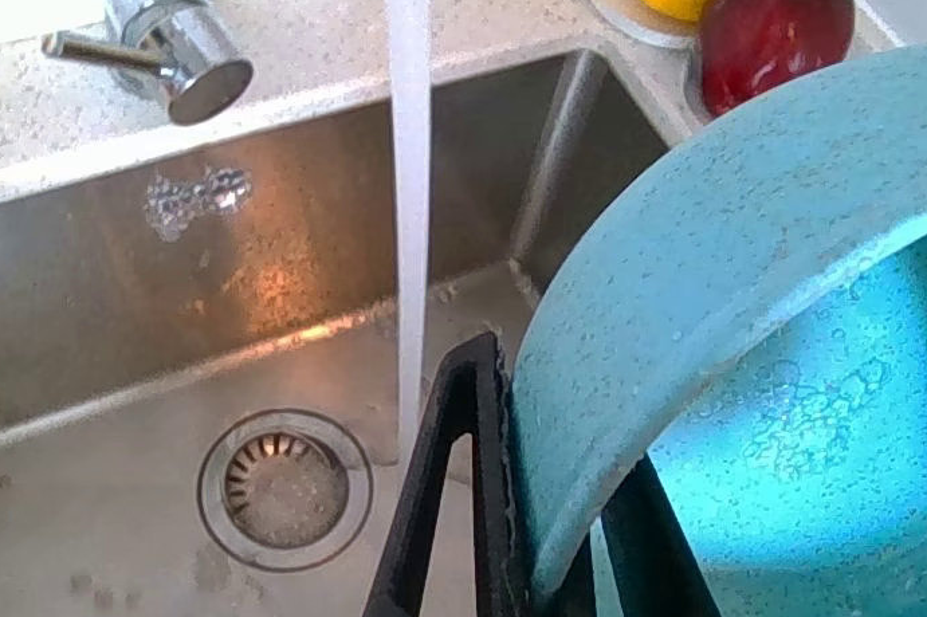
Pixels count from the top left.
In the image, the dark red fruit located at (x=778, y=12) is, relative to the drain, on the right.
In image terms, the vertical direction the dark red fruit located at (x=778, y=12) must move to reach the drain is down.
